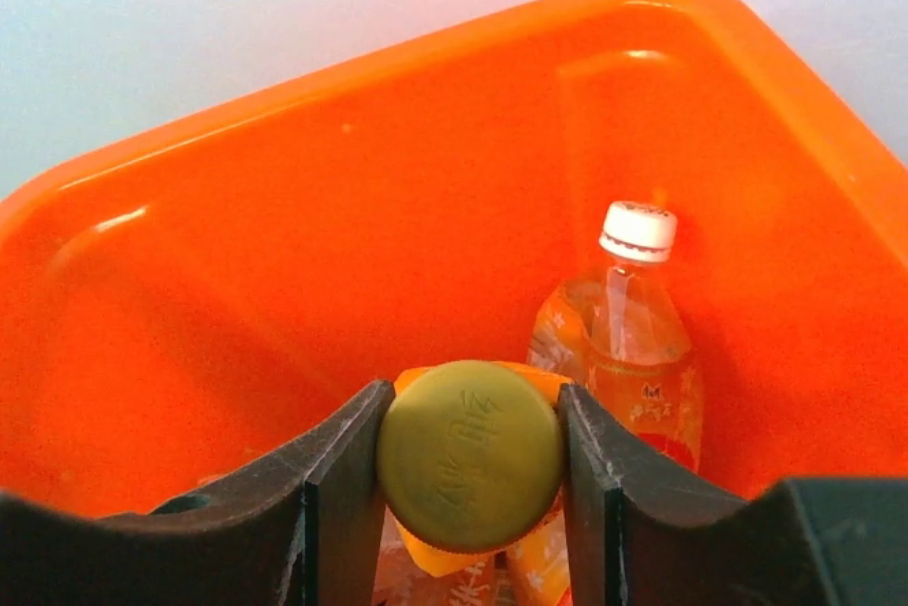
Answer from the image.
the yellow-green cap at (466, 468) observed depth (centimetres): 12
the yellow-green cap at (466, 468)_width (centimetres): 4
